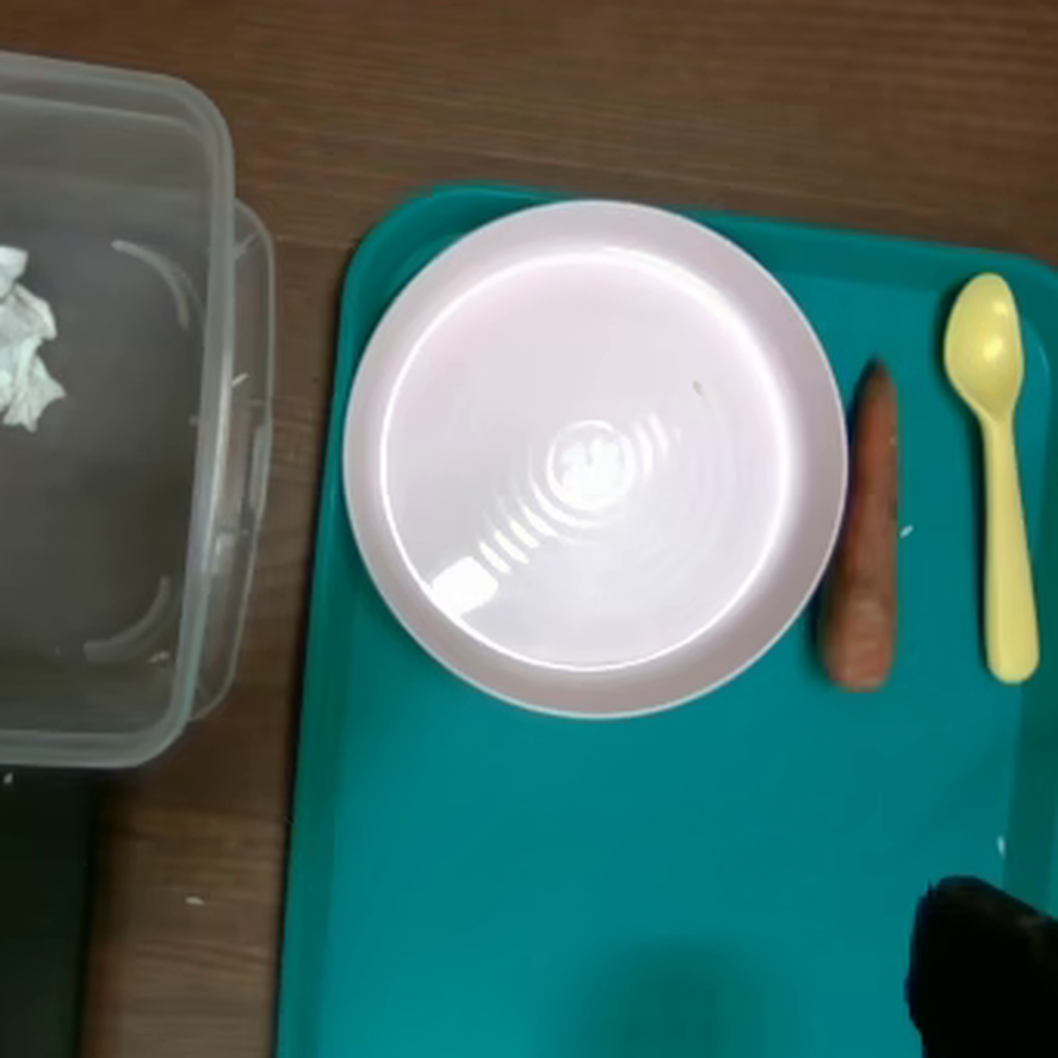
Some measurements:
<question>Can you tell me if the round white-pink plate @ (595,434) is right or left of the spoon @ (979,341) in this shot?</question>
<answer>left</answer>
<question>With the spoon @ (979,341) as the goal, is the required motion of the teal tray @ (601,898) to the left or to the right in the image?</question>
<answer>right</answer>
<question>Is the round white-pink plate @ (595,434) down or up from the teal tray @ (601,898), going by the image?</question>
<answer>up</answer>
